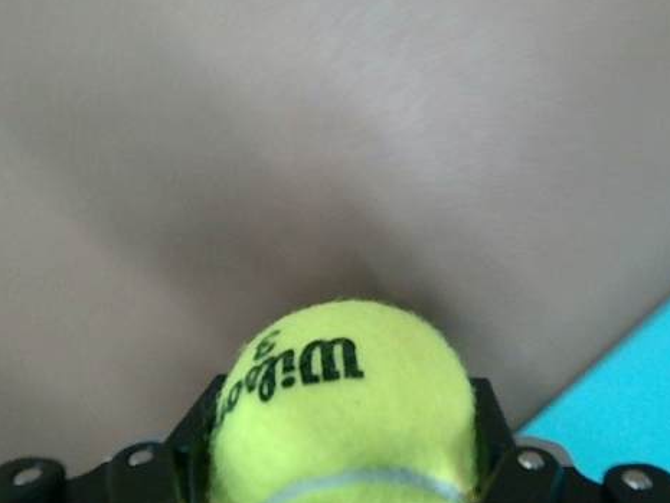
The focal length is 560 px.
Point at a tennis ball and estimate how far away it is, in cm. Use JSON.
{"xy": [342, 443], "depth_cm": 11.8}
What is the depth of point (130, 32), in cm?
20.6
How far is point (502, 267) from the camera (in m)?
0.230
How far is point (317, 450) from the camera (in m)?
0.118
